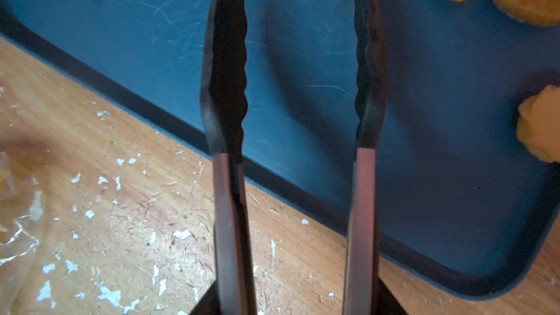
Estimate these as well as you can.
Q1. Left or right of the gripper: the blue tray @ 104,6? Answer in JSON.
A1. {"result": "left"}

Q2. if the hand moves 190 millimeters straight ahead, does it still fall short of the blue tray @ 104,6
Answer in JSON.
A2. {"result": false}

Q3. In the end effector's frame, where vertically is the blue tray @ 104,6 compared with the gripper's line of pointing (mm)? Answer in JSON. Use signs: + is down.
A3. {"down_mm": -96}

